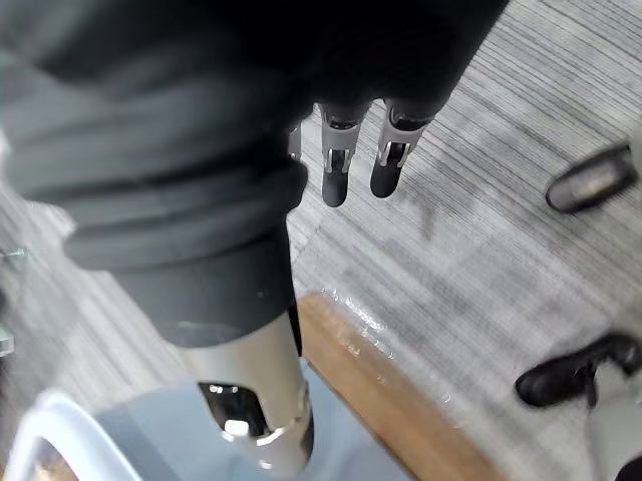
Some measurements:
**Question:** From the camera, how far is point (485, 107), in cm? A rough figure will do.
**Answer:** Approximately 47 cm

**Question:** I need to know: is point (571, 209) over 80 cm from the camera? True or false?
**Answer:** False

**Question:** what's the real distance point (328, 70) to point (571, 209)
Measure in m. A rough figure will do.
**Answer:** Approximately 0.52 m

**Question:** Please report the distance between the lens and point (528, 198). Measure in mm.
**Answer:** Approximately 462 mm

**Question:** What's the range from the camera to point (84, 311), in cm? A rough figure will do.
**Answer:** Approximately 105 cm

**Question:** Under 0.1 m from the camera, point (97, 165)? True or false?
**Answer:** True

